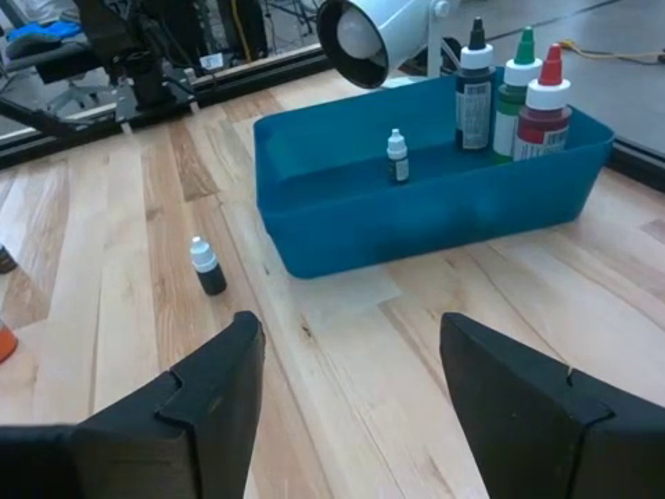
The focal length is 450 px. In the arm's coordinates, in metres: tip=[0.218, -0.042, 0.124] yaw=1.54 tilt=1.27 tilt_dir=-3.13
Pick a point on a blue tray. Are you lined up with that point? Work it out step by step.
Blue tray: pixel (323, 208)
Spot straight below the gripper: below the picture
Gap right in the picture ≈ -0.014 m
Gap up in the picture ≈ 0.181 m
Picture right, in the arm's axes = (cos(yaw), sin(yaw)) = (cos(1.54), sin(1.54)) = (0.031, 1.000)
Picture up, in the arm's axes = (-sin(yaw), cos(yaw)) = (-1.000, 0.031)
Move = gap right × picture right + gap up × picture up = -0.014 × (0.031, 1.000) + 0.181 × (-1.000, 0.031) = (-0.181, -0.008) m
Target = tip + move = (0.218, -0.042) + (-0.181, -0.008) = (0.037, -0.050) m
Distance to move = √((-0.181)² + (-0.008)²) = 0.181 m
Lined up (within 0.02 m)? 0.181 ≥ 0.02, so no
